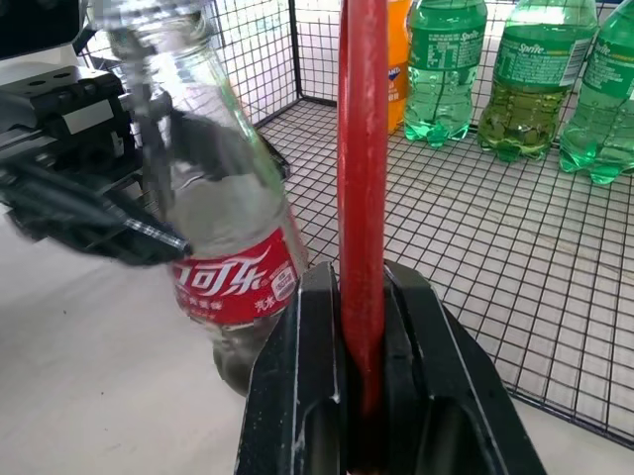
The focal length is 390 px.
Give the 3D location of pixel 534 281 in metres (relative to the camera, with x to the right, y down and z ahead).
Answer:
(0.137, 0.027, 0.240)

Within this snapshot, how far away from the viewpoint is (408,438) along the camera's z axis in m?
0.06

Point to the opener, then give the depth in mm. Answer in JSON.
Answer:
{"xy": [364, 178], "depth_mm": 58}

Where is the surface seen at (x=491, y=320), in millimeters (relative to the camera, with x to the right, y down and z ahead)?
(102, 47, 221)

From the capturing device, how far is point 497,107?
0.31 meters

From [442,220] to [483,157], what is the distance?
3.96 inches

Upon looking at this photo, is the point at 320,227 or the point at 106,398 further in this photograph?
the point at 320,227

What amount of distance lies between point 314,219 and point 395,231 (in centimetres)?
6.1

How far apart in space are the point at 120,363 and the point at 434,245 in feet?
0.69

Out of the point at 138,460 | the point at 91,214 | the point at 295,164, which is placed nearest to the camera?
the point at 91,214

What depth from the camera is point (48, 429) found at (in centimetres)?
19.6

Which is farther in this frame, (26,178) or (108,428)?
(108,428)

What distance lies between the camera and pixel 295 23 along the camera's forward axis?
1.361 ft

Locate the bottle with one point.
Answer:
(233,238)

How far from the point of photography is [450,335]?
0.212 feet

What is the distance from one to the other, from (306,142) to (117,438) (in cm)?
28.9

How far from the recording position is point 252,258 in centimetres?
14.1

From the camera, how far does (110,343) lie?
9.21 inches

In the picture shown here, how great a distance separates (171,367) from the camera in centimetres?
21.9
